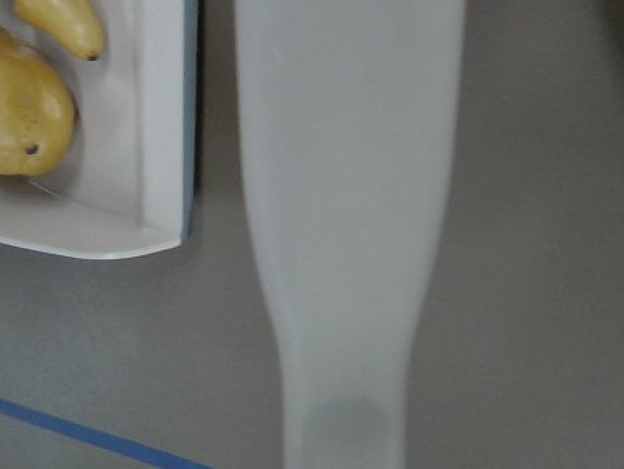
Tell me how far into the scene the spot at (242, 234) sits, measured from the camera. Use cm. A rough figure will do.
30
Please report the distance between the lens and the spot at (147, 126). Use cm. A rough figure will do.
30
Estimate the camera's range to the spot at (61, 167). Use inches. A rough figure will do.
13
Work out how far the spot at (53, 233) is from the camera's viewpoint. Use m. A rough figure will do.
0.32
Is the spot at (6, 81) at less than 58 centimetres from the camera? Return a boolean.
true
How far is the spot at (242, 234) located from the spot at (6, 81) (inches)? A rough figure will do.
5
